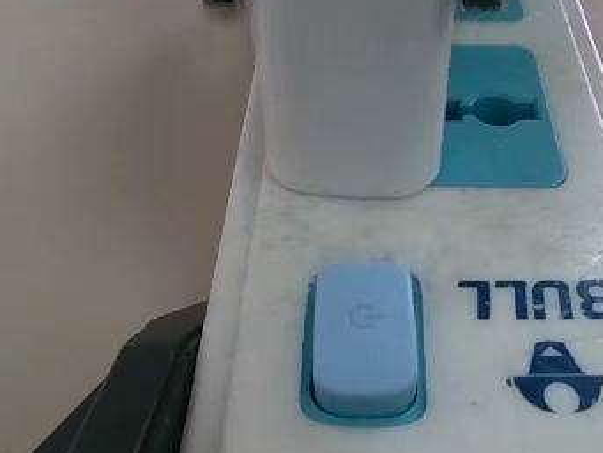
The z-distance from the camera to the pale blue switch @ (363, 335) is 7.5 cm.
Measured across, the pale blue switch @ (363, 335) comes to 1.1 cm.
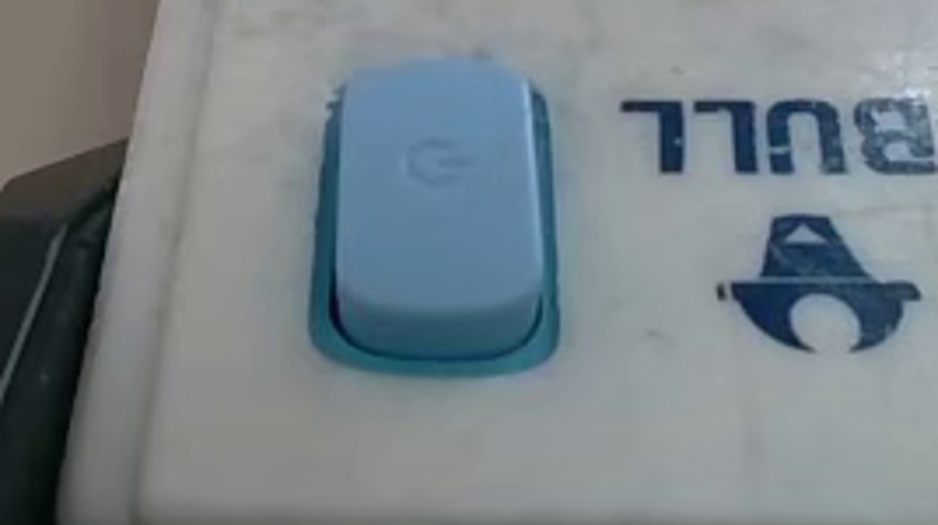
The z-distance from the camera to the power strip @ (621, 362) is 6.9 cm.
